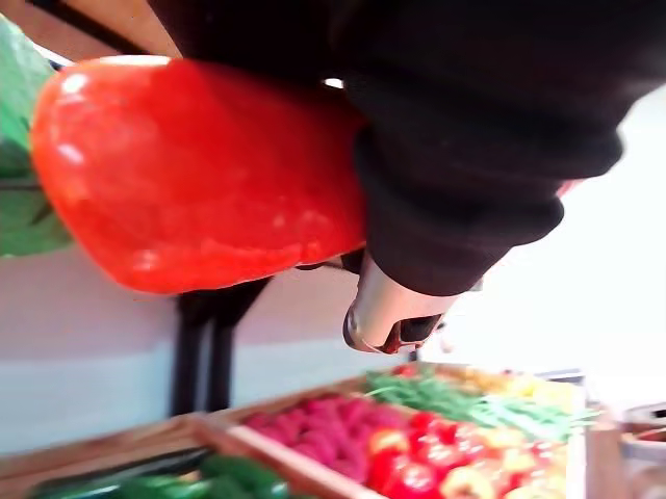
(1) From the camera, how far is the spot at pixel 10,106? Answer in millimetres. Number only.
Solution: 69
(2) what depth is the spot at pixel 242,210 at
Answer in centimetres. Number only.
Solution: 6.9
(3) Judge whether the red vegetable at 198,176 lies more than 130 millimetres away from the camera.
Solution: No.
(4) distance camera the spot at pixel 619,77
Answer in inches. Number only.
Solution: 1.7
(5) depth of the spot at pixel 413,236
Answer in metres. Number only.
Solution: 0.075
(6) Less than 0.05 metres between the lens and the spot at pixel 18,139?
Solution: No.
